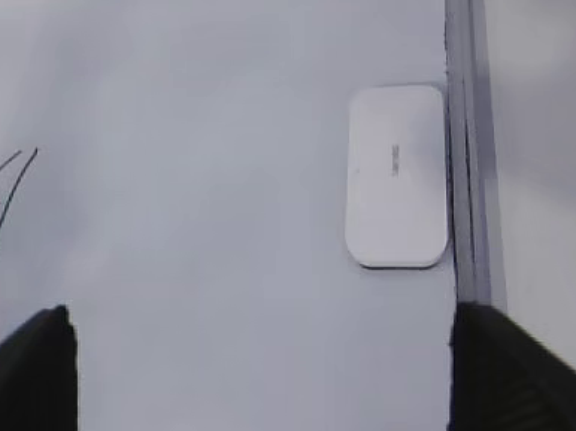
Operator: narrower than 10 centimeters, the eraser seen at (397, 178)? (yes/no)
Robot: yes
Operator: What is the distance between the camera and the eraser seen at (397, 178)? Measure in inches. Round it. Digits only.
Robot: 18
